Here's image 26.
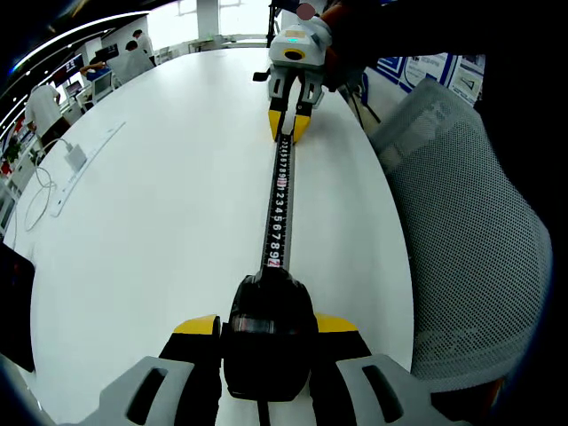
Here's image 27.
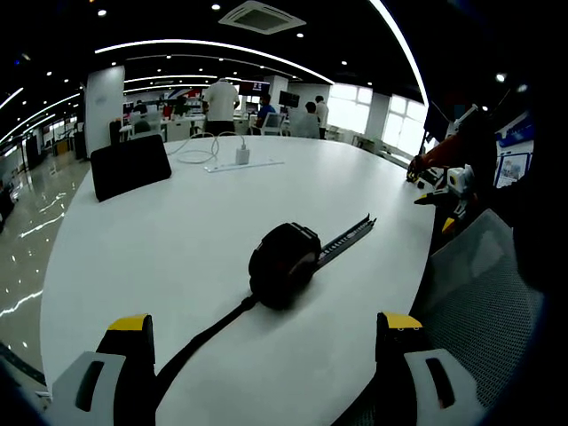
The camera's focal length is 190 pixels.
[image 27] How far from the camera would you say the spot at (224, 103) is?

255 cm

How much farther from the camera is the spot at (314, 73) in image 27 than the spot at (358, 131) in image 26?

390 cm

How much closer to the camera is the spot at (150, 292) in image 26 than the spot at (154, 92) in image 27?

396 cm

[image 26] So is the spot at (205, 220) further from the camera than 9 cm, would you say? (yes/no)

yes

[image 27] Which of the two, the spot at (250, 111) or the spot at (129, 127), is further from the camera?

the spot at (250, 111)

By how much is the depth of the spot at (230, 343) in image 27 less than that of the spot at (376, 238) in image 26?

4 cm

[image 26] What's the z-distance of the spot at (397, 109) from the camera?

26 cm

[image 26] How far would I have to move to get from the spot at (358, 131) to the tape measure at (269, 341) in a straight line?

40 cm

